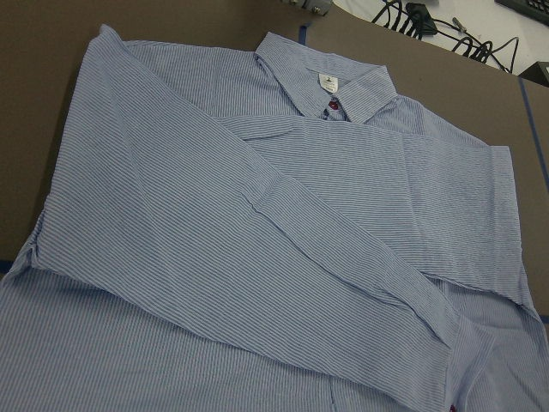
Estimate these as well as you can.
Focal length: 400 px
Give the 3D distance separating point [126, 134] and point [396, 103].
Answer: 34.1 cm
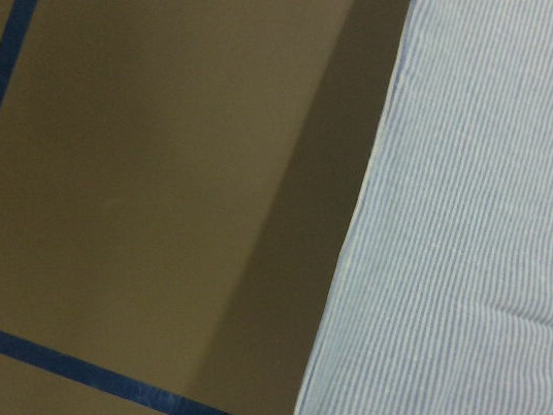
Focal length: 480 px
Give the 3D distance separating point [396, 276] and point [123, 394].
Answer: 13.8 cm
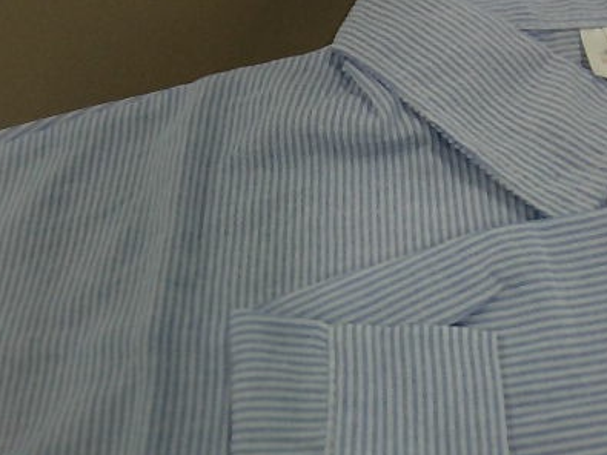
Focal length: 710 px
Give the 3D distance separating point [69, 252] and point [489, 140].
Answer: 13.3 cm
